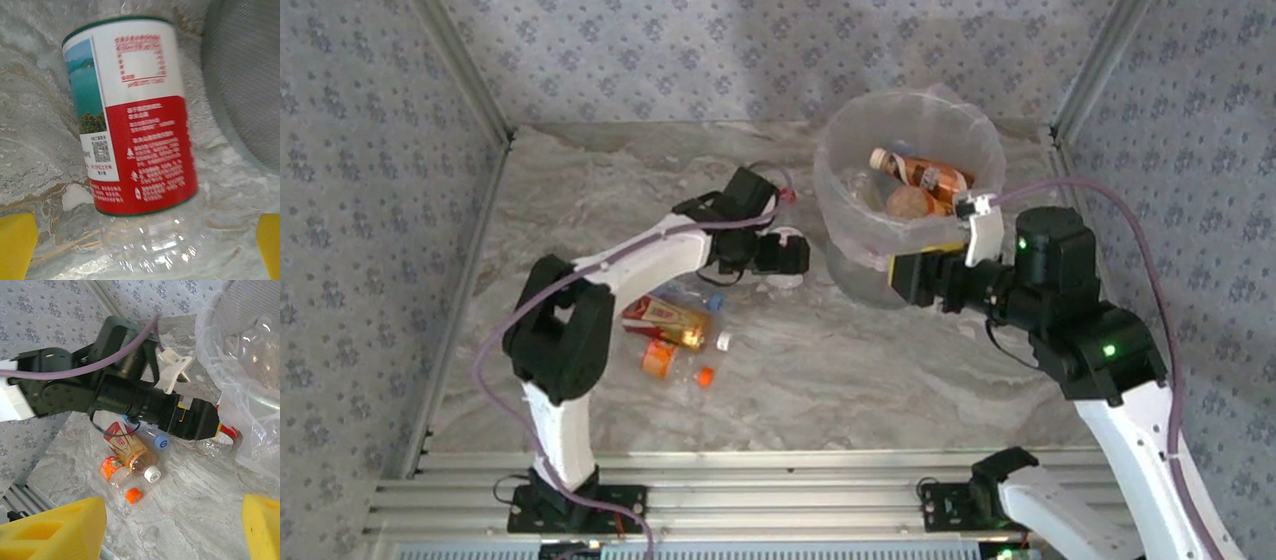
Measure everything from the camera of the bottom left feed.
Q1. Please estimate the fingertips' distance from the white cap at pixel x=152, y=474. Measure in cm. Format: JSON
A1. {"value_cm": 37.0}

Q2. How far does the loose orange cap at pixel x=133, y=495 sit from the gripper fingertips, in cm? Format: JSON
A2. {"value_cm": 40.3}

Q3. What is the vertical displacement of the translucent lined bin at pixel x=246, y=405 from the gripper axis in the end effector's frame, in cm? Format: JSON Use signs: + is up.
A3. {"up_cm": 1.8}

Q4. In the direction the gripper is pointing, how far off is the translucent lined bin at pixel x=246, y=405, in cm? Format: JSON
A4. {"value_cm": 6.8}

